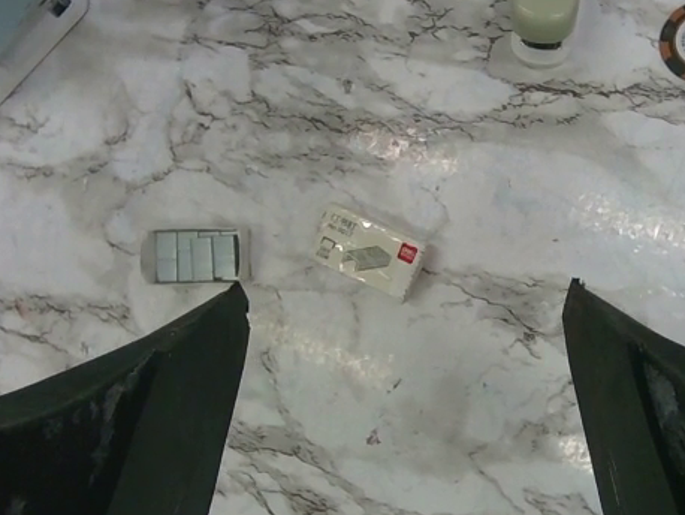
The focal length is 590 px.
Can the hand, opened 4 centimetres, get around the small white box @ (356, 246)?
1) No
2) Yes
2
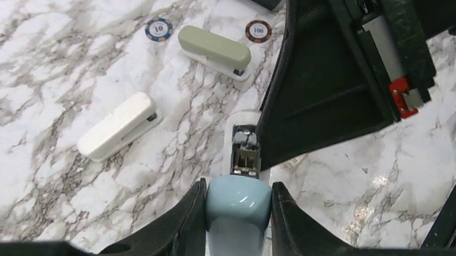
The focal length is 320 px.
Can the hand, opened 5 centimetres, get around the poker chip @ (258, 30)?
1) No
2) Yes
2
